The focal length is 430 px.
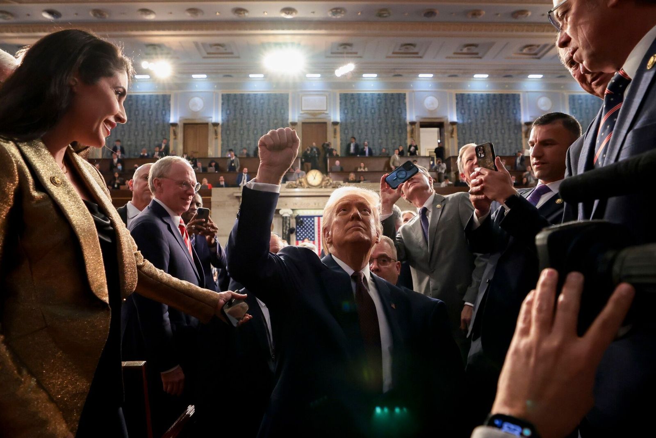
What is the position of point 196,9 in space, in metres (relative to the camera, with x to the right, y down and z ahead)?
(-3.30, -5.26, 10.70)

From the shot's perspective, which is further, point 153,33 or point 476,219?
point 153,33

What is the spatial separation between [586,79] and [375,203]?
90 centimetres

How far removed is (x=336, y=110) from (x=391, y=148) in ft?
7.87

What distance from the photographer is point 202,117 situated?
15273 millimetres

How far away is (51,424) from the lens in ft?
2.94

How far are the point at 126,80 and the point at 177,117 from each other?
15.2 m

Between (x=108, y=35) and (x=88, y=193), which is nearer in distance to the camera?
(x=88, y=193)

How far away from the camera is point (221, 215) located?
1078 cm

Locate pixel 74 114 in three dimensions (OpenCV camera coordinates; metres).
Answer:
(-0.69, -0.28, 1.16)

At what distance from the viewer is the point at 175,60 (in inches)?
528

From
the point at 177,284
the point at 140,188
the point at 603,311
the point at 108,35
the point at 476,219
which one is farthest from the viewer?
the point at 108,35

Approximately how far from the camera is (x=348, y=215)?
175 centimetres

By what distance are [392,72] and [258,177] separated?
45.9ft

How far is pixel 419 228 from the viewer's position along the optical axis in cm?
287

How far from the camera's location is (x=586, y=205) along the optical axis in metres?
0.90

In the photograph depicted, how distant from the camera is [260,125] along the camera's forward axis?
50.5ft

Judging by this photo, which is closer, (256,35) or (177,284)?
(177,284)

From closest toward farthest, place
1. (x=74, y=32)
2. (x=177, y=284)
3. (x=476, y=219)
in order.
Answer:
(x=74, y=32)
(x=177, y=284)
(x=476, y=219)

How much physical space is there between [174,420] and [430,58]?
13.5m

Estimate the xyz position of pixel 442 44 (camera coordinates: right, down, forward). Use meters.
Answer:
(3.36, -5.12, 12.55)

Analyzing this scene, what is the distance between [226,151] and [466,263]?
13832 mm

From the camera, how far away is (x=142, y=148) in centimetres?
1545
